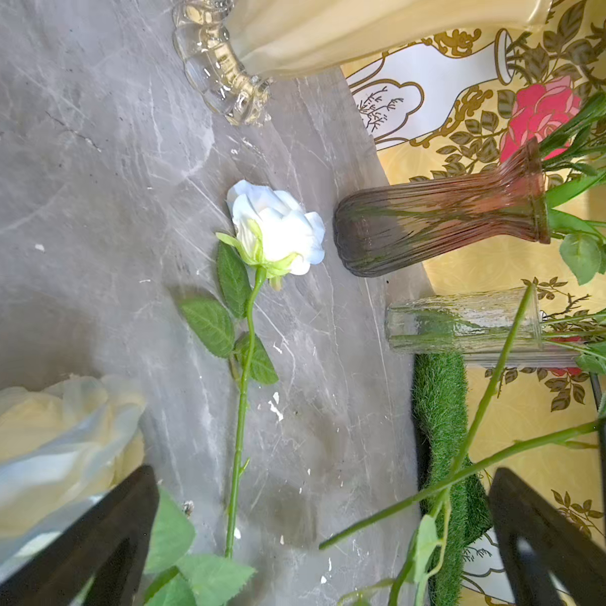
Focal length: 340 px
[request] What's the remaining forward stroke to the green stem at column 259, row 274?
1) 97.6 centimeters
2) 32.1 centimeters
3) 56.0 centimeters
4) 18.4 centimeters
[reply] 4
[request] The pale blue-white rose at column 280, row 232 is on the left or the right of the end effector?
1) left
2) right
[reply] 1
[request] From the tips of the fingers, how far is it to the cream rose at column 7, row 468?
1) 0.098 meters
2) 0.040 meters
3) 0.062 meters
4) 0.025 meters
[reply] 1
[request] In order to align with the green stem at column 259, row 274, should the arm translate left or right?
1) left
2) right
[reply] 1
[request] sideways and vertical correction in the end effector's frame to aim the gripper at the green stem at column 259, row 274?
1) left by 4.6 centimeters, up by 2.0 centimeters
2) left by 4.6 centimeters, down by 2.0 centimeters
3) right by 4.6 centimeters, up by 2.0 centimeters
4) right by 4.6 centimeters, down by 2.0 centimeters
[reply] 2
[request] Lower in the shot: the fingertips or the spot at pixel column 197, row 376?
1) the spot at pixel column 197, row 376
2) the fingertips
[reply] 2
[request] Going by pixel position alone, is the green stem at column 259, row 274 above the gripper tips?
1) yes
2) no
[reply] 1
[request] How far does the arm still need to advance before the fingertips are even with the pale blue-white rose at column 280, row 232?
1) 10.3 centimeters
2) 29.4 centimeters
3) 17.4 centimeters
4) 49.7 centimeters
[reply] 3
